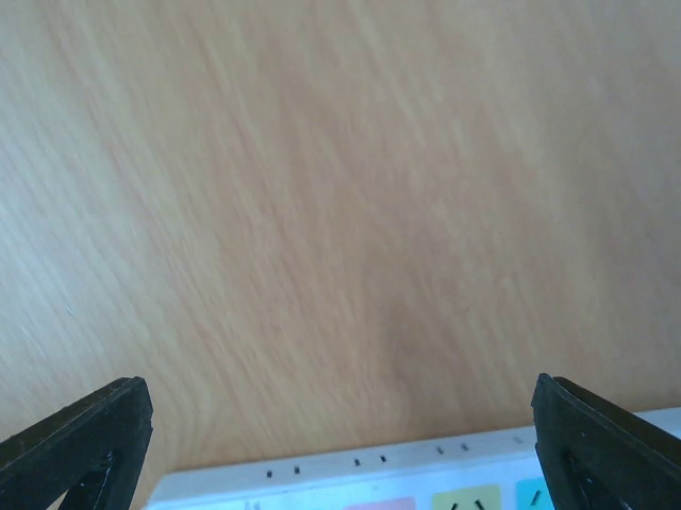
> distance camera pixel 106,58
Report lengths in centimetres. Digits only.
21.1
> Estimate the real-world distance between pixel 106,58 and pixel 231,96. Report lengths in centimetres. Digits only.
6.4
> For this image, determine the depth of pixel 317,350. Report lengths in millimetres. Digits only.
222
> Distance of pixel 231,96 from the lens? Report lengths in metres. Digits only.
0.219
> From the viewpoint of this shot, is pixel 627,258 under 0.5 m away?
yes
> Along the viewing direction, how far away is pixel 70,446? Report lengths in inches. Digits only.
2.7
